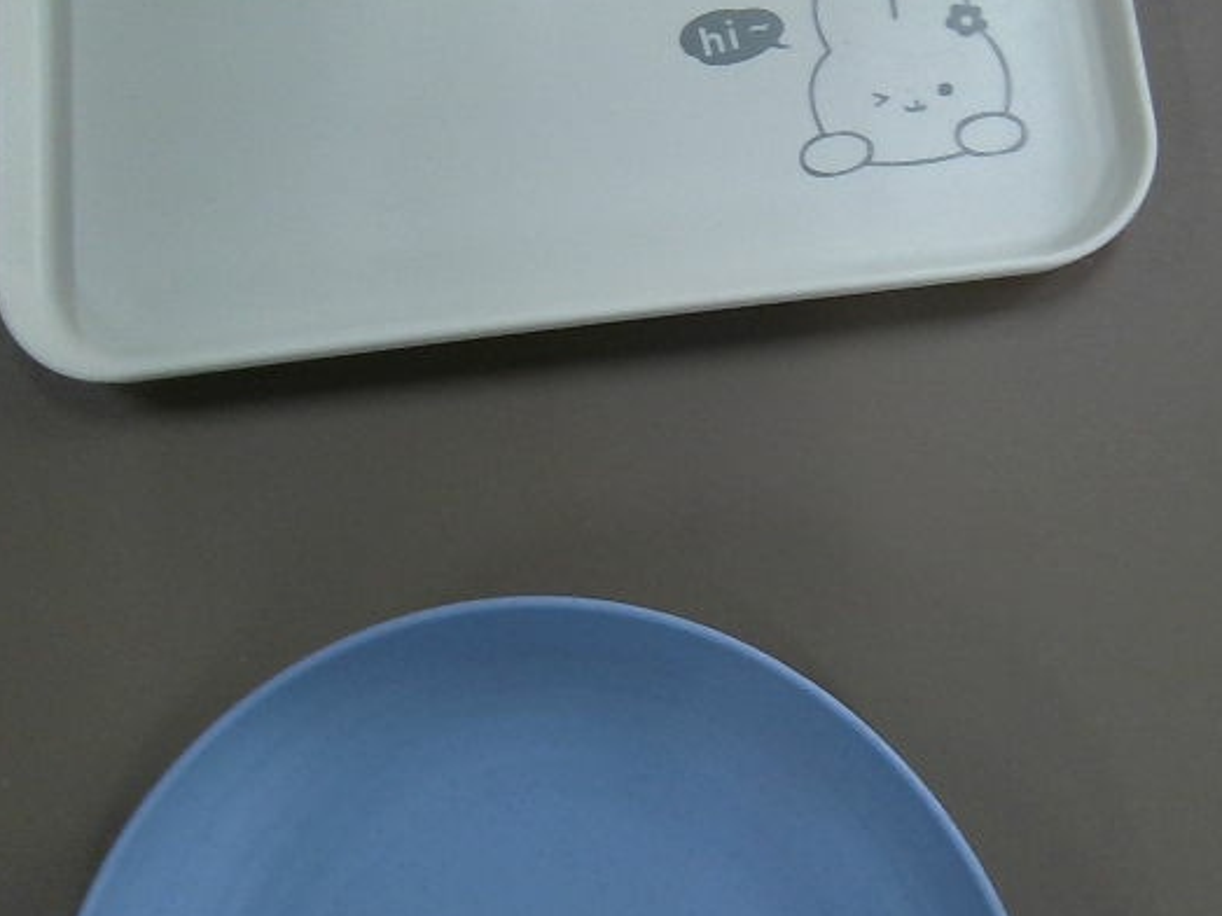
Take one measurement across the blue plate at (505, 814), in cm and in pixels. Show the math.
Actual size ≈ 18.1 cm
Edge pixels: (134, 816), (945, 816)
Apparent size = 945 − 134 = 811 px
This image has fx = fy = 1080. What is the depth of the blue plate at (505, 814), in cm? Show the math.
Depth = focal length × actual size / apparent size = 1080 × 18.1 / 811 = 24.1 cm
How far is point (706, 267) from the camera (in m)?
0.286
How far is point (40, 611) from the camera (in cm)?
28.6
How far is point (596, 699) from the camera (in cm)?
26.1
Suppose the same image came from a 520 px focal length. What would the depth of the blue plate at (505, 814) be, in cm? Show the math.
Depth = focal length × actual size / apparent size = 520 × 18.1 / 811 = 11.6 cm
